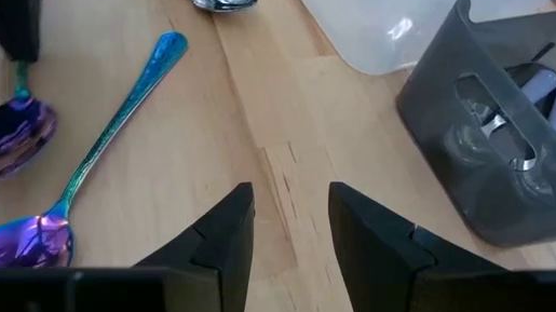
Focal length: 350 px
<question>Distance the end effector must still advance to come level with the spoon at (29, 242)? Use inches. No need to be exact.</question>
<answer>1</answer>
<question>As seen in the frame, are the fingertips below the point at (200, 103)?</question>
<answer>yes</answer>
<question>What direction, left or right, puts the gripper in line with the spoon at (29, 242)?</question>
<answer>left</answer>
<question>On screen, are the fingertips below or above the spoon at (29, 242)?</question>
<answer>above</answer>
